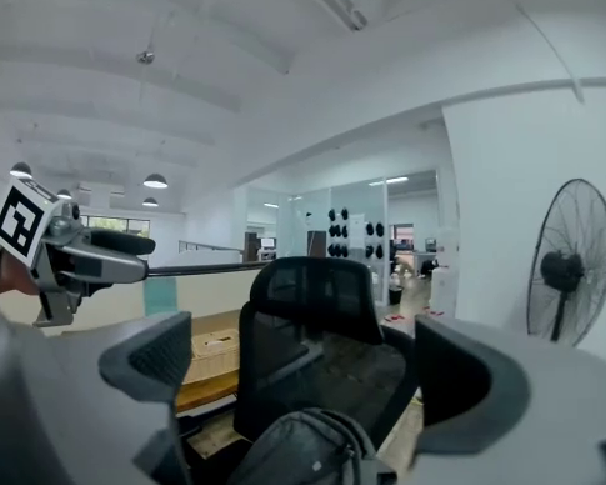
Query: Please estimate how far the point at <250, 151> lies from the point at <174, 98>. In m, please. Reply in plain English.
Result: About 1.92m.
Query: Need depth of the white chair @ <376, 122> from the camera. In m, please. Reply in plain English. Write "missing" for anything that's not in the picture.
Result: missing
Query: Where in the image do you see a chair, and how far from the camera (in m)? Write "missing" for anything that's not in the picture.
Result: <310, 299>, 0.46m
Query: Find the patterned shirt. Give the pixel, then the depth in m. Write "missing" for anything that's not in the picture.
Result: missing
